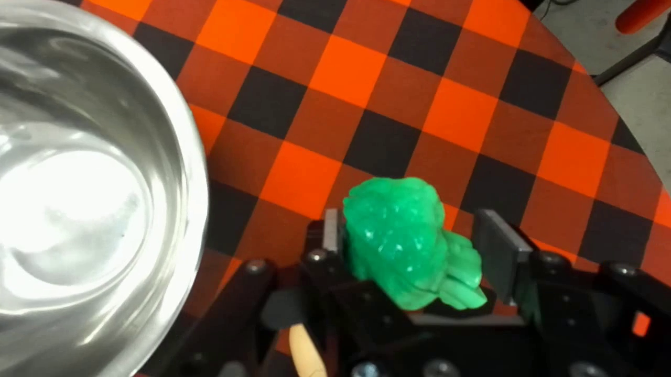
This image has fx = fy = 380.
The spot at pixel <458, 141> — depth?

Close to 25.8 cm.

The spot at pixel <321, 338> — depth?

Close to 11.8 cm.

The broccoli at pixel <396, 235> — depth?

Close to 13.5 cm.

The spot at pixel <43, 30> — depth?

Close to 18.7 cm.

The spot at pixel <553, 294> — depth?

Close to 9.9 cm.

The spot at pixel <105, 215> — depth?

Close to 23.6 cm.

